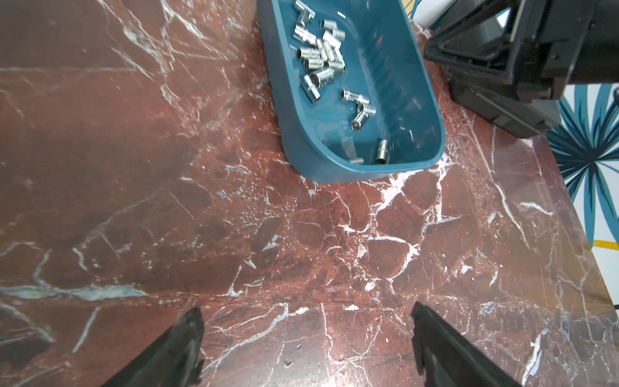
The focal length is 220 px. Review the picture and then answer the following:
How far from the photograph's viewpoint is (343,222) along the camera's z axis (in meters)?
0.218

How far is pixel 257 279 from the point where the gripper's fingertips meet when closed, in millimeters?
86

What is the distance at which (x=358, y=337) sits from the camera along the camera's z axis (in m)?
0.192

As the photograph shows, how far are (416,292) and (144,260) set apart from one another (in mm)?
247

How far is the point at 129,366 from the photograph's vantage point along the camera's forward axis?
0.206ft

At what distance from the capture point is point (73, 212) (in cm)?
13.5

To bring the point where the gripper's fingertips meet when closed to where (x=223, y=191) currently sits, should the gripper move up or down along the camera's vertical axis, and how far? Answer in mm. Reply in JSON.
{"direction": "up", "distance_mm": 51}

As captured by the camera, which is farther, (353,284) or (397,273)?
(397,273)

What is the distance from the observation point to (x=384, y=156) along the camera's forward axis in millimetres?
256

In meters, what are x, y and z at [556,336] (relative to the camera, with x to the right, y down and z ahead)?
(0.376, 0.204, 0.328)

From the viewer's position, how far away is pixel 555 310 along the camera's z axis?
1.137ft

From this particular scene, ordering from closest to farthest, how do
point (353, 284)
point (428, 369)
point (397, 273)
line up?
point (428, 369) < point (353, 284) < point (397, 273)

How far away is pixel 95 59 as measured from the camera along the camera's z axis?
16.2cm

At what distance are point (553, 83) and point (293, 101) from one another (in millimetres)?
203

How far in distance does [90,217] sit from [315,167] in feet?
0.501

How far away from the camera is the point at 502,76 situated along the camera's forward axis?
162mm

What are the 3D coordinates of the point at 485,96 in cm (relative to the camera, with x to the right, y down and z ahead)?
(28.8, -14.7, 35.5)

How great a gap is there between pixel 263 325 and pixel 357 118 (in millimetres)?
218

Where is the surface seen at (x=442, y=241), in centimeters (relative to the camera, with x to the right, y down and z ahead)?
(16.8, 5.7, 27.3)

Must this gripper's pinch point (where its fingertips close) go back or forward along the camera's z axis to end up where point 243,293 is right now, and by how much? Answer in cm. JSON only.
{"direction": "forward", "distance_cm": 6.8}

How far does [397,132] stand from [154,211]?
10.04 inches

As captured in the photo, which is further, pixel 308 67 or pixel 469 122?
pixel 469 122

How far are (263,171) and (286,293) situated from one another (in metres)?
0.099

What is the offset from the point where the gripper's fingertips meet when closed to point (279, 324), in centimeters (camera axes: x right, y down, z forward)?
(-2.3, 4.5, 7.3)

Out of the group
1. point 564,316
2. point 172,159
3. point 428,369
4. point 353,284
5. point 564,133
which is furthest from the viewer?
point 564,133

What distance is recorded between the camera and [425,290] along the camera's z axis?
239mm

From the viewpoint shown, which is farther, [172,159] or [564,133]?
[564,133]
